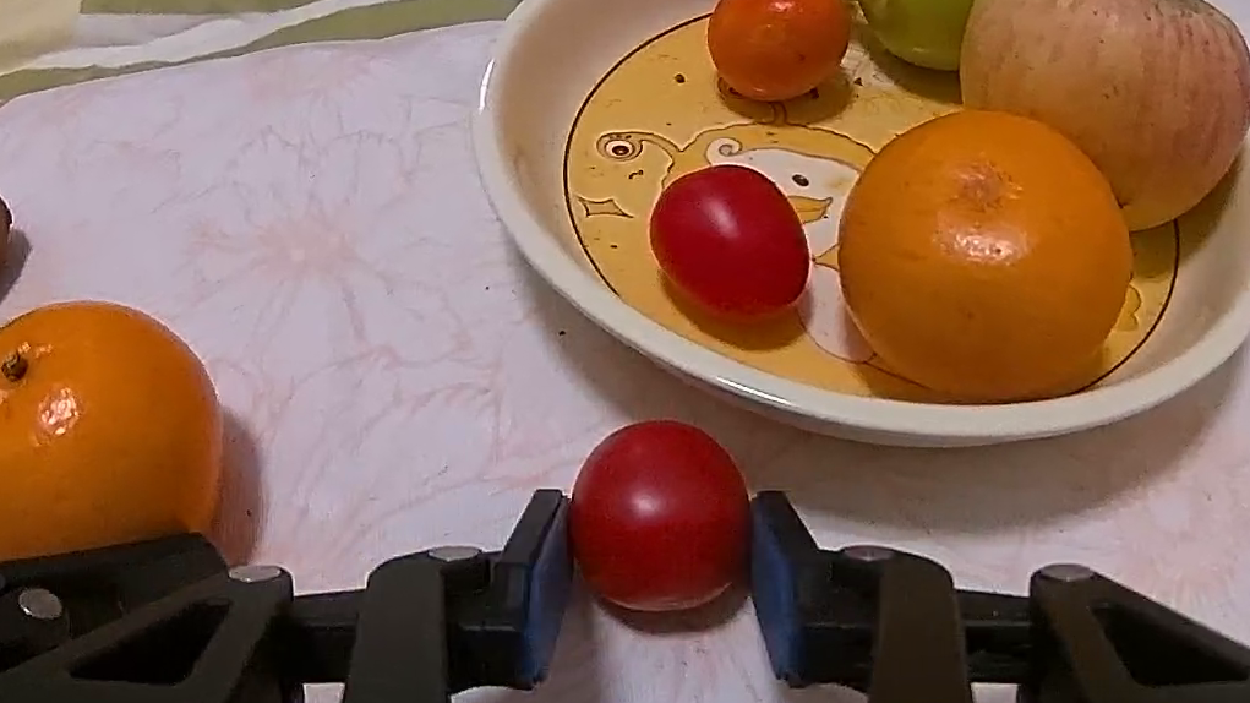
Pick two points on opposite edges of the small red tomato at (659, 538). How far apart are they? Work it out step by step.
Physical size ≈ 3.0 cm
Endpoints: (659, 420), (659, 610)
Apparent size = 610 - 420 = 190 px
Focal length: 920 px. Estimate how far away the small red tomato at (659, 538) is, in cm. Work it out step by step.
Depth = focal length × physical size / apparent size = 920 × 3.0 / 190 = 14.5 cm
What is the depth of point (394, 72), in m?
0.266
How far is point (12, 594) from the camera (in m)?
0.102
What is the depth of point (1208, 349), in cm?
15.1
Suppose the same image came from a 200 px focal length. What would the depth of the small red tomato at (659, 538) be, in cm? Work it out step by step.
Depth = focal length × physical size / apparent size = 200 × 3.0 / 190 = 3.2 cm
